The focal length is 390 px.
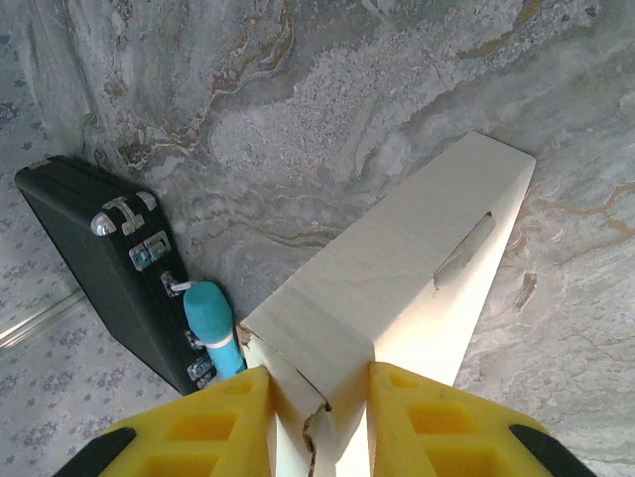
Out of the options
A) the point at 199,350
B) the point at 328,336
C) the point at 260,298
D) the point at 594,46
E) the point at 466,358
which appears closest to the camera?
the point at 328,336

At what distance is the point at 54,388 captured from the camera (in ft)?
2.280

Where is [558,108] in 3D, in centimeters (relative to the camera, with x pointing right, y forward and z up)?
(8.7, 13.9, 4.7)

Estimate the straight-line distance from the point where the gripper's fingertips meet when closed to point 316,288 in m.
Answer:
0.023

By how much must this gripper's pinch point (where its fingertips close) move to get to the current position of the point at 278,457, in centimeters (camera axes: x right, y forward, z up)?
(-1.1, 0.4, -2.0)

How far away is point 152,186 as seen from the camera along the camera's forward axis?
1.254 feet

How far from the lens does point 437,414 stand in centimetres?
7.2

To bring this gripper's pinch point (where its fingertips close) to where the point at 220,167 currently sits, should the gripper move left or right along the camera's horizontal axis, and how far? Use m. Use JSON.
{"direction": "left", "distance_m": 0.075}

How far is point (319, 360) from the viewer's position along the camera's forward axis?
8.4 cm

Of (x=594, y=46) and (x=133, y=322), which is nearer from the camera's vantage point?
(x=594, y=46)

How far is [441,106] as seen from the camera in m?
0.165

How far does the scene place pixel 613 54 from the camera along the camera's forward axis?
122mm

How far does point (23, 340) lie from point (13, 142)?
0.417 m

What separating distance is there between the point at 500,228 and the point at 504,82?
5.5 centimetres

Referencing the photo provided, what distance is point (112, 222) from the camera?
0.351 metres

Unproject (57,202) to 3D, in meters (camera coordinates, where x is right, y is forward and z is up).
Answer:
(-0.263, 0.386, 0.037)

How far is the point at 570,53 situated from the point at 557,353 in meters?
0.144

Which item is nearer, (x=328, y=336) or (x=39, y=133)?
(x=328, y=336)

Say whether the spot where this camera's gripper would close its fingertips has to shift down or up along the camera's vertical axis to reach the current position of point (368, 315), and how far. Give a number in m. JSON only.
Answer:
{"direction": "up", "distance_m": 0.017}

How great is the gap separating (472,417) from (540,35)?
0.128m

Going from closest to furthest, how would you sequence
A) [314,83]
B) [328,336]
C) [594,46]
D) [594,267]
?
[328,336] → [594,46] → [594,267] → [314,83]

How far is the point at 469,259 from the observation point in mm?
123

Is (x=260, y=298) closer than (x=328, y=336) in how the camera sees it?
No

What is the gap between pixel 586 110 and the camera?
13.4cm

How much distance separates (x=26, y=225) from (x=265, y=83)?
0.574 meters

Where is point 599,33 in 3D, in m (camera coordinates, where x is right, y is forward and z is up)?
(0.089, 0.121, 0.065)

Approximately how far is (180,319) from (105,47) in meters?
0.285
